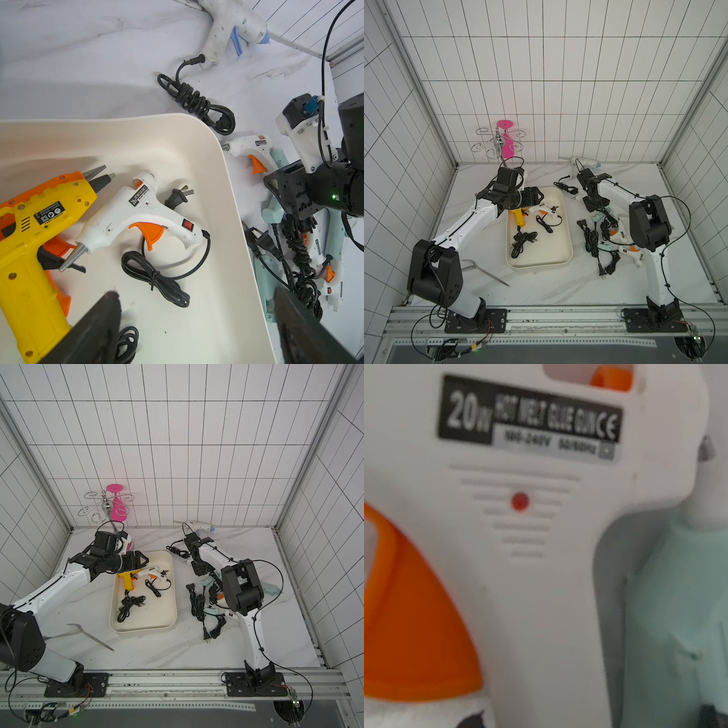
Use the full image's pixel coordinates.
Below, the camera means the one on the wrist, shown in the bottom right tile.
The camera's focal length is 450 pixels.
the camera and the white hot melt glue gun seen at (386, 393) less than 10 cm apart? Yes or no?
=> Yes.
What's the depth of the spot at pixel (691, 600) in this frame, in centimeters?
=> The camera is 9.4 cm from the spot at pixel (691, 600).
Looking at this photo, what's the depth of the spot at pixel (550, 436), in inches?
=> Depth: 2.7 in.
